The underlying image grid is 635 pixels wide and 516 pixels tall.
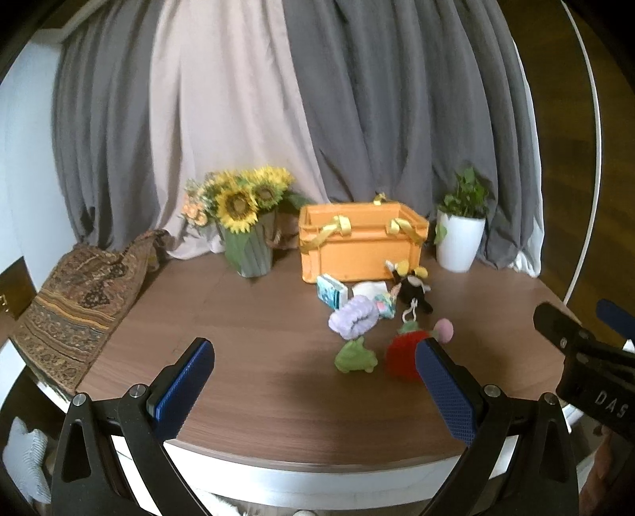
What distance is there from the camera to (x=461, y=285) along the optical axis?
0.530m

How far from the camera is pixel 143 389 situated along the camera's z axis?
6.2 cm

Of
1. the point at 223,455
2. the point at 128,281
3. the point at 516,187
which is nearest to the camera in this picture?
the point at 223,455

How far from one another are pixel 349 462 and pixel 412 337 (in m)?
0.196

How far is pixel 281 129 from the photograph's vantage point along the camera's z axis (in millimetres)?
560

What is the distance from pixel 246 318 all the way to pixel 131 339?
10.78 inches

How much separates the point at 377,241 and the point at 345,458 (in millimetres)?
426

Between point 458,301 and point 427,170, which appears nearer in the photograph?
point 458,301

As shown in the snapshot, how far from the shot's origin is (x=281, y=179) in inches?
22.08

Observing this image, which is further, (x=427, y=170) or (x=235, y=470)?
(x=427, y=170)

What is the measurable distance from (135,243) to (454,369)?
33.17 inches

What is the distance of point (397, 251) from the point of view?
540mm

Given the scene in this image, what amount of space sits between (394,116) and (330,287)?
505mm

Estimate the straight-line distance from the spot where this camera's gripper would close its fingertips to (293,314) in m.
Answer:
0.358

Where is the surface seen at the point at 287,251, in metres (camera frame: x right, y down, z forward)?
(-0.084, -0.056, 0.745)

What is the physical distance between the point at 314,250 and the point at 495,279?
506mm

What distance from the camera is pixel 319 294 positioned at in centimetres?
51.5

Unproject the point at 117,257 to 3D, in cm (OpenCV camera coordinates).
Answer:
(-69.8, -4.4, 65.6)

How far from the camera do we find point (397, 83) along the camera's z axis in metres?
0.499

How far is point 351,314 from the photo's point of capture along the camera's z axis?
0.405 metres

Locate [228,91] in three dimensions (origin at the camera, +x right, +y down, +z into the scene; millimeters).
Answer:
(-236, -484, 503)

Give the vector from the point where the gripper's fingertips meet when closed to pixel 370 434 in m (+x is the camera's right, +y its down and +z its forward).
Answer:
(0.072, 0.175, 0.122)

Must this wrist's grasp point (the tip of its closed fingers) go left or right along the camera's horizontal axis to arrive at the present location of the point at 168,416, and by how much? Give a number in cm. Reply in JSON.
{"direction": "left", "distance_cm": 4.9}

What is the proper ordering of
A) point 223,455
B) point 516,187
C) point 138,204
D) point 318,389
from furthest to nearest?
point 138,204
point 516,187
point 318,389
point 223,455

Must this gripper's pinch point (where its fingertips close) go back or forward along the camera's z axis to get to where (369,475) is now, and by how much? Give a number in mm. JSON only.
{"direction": "forward", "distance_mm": 87}

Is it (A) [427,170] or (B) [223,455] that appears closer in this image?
(B) [223,455]

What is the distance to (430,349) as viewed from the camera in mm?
93
